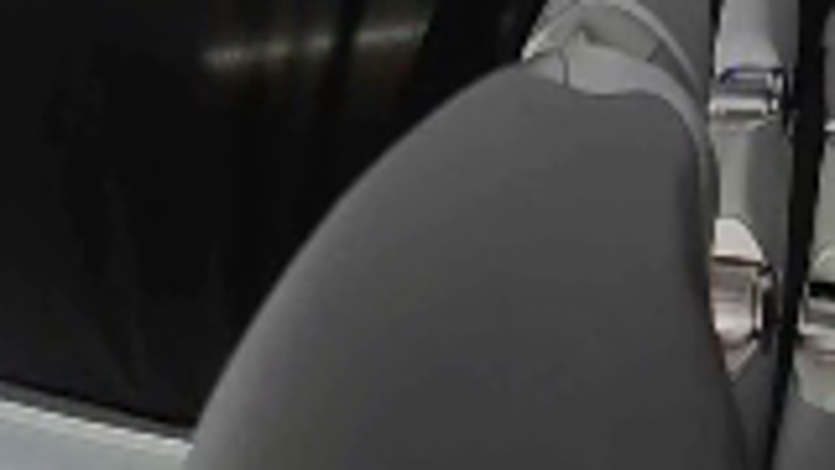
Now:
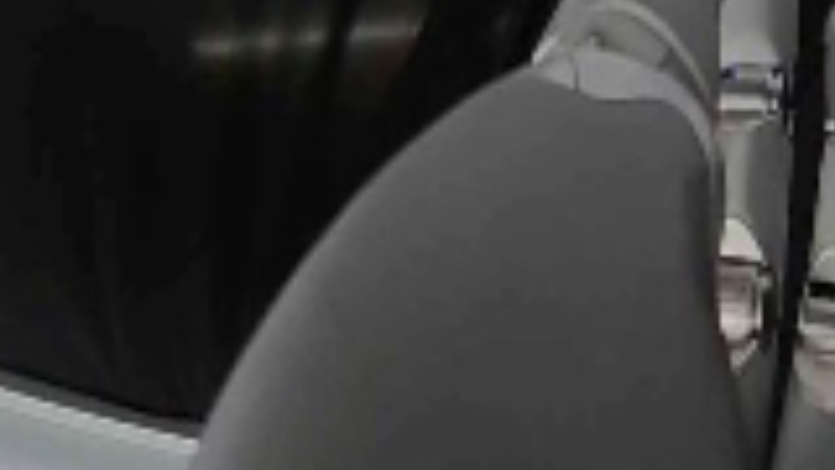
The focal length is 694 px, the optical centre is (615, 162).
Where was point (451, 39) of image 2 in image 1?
[456, 38]
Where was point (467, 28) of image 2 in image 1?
[472, 27]
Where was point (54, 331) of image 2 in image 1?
[74, 350]
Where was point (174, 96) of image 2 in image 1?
[185, 108]
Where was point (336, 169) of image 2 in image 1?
[350, 173]
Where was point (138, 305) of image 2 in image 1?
[156, 320]
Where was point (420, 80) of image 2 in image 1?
[424, 82]
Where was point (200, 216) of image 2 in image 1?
[216, 228]
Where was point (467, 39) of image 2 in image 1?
[472, 38]
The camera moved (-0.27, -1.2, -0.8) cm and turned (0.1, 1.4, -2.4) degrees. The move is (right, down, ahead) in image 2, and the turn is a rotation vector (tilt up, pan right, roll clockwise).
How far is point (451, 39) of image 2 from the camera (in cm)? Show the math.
In image 1: (456, 38)
Lens distortion: too large to triangulate
Depth ≈ 104.2 cm
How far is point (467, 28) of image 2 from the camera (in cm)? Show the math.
In image 1: (472, 27)
Lens distortion: too large to triangulate
Depth ≈ 104.2 cm
